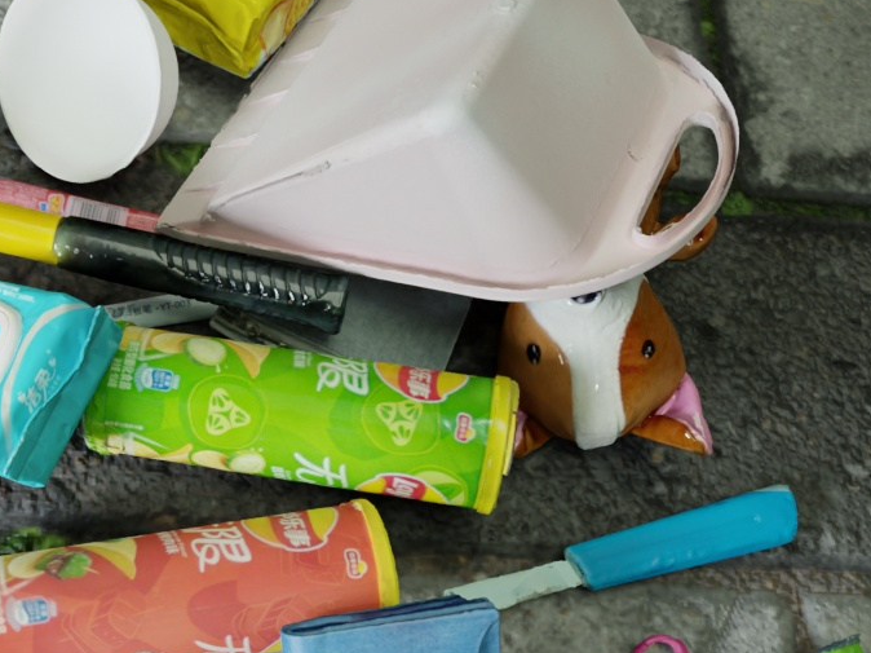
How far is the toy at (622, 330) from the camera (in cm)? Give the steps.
Endpoints: (678, 147), (678, 448)
True size: about 16.7 cm
Size in pixels = 448 - 147 = 301 px
Focal length: about 1190 px
Distance = focal length * true size / size in pixels = 1190 * 16.7 / 301 = 66.0 cm
